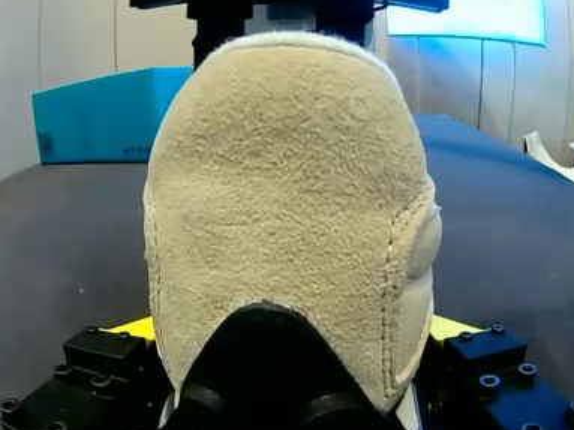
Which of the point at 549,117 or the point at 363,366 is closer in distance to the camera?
the point at 363,366

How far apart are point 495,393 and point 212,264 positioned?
0.075 meters

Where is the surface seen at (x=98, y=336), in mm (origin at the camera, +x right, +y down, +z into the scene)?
(-56, 37, 78)

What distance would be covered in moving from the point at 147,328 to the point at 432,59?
235.1 centimetres

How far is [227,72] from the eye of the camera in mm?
64

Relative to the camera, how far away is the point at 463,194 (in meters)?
0.306

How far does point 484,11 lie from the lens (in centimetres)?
126.6

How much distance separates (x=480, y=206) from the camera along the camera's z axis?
276 mm

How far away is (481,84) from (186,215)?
2360 millimetres

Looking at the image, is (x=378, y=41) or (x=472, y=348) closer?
(x=472, y=348)

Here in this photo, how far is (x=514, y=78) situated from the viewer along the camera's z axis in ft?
5.323

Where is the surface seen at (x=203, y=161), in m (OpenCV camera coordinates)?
(-0.018, -0.011, 0.066)

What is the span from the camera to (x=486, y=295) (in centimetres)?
15.7

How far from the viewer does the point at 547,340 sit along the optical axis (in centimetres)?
11.4

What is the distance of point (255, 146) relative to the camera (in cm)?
6.3

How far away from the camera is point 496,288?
6.37 inches

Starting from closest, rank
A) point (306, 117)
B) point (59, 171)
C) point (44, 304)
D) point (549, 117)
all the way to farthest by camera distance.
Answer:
point (306, 117) < point (44, 304) < point (59, 171) < point (549, 117)

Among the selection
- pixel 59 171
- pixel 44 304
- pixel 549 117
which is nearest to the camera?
pixel 44 304

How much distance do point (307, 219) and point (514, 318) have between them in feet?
0.498

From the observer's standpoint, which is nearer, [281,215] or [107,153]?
[281,215]

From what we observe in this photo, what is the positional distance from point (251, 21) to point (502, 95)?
2.324 meters

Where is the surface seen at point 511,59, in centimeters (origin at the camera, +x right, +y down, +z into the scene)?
(154.5, -104.5, 157.5)

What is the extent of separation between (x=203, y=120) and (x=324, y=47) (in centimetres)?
3.2
